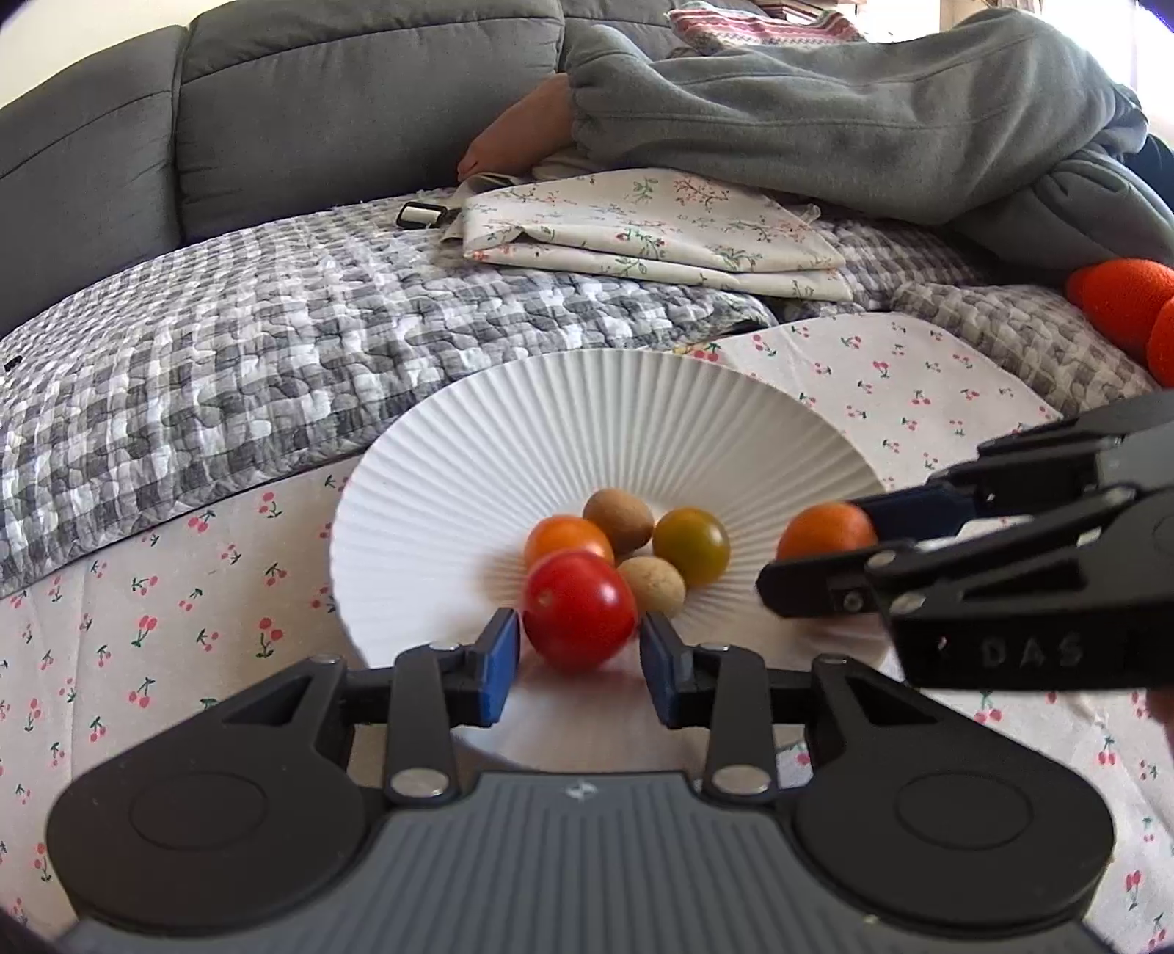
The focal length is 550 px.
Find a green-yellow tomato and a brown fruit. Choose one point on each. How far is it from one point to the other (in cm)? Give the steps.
Green-yellow tomato: pixel (690, 545), depth ≈ 19.9 cm
Brown fruit: pixel (617, 519), depth ≈ 21.2 cm
Gap in the image plane ≈ 2.8 cm
Depth gap = 21.2 − 19.9 = 1.3 cm
Total distance = √(gap in the image plane² + depth gap²) = √(2.8² + 1.3²) = 3.1 cm
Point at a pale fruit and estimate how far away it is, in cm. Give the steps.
Pixel: (654, 584)
Edge pixels: (639, 556), (672, 617)
Span in the image = √((672 − 639)² + (617 − 556)²) = 69 px
Physical span ≈ 2.5 cm
Distance = focal length × physical span ÷ span in the image = 550 × 2.5 ÷ 69 = 19.9 cm
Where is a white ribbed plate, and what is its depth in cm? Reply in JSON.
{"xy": [513, 441], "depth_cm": 25.0}
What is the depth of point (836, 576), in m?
0.133
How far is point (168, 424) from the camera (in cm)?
23.8
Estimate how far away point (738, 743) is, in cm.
6.9
